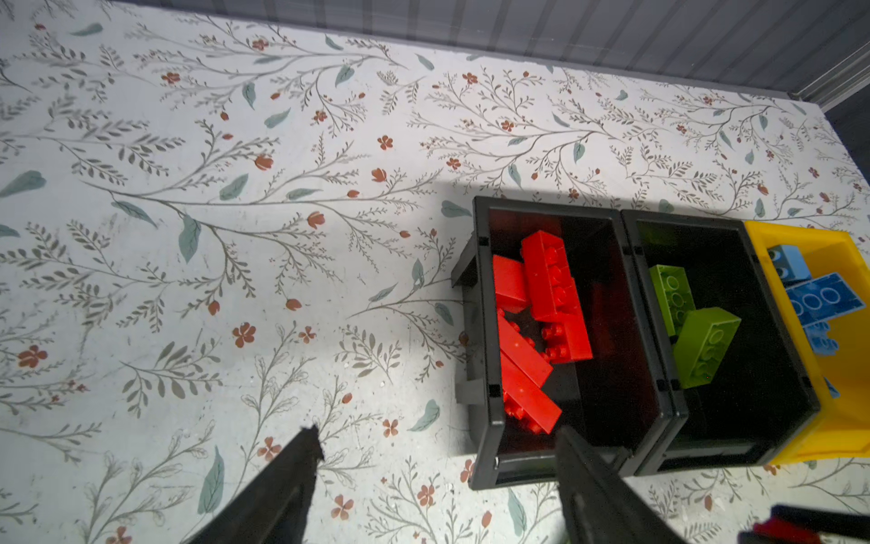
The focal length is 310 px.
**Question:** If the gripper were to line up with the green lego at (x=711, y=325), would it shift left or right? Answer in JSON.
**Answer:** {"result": "right"}

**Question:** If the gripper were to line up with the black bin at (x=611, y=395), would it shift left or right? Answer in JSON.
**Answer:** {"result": "right"}

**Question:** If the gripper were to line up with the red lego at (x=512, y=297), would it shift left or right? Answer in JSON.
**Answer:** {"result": "right"}

